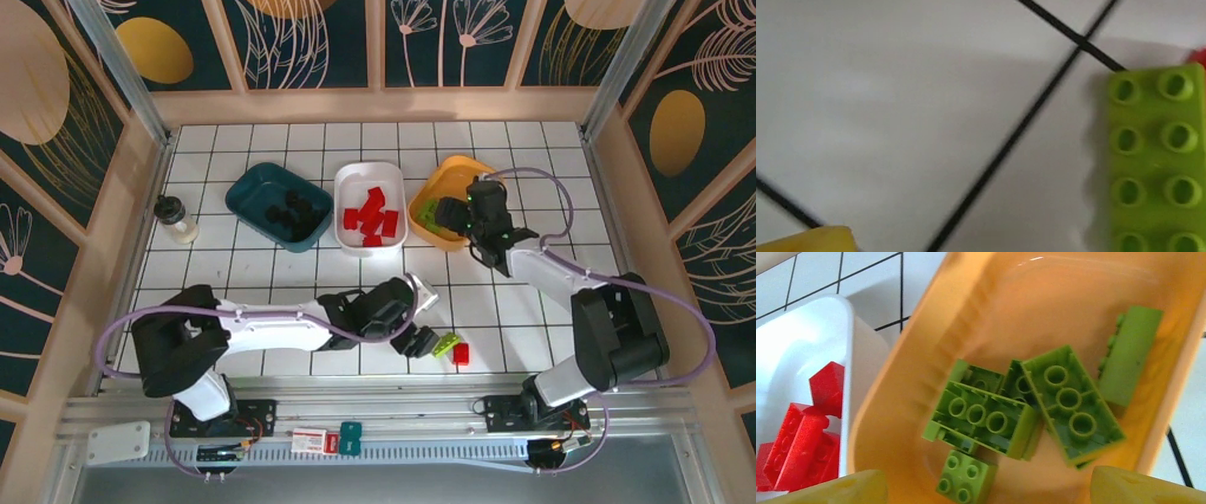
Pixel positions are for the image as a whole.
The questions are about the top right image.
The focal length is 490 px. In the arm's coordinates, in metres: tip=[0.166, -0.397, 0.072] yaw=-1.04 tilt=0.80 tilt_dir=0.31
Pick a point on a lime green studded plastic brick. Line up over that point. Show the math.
Lime green studded plastic brick: pixel (1163, 170)
Spot straight below the gripper: (999, 244)
Gap right in the image ≈ 0.047 m
Gap up in the image ≈ 0.022 m
Image right, in the arm's axes = (cos(yaw), sin(yaw)) = (cos(-1.04), sin(-1.04)) = (0.506, -0.862)
Image up, in the arm's axes = (-sin(yaw), cos(yaw)) = (0.862, 0.506)
Move = gap right * image right + gap up * image up = 0.047 * (0.506, -0.862) + 0.022 * (0.862, 0.506) = (0.043, -0.029) m
Target = tip + move = (0.166, -0.397) + (0.043, -0.029) = (0.209, -0.426) m
Length of the move = sqrt(0.043^2 + (-0.029)^2) = 0.052 m
Lined up before moving (within 0.02 m)? 0.052 >= 0.02, so no
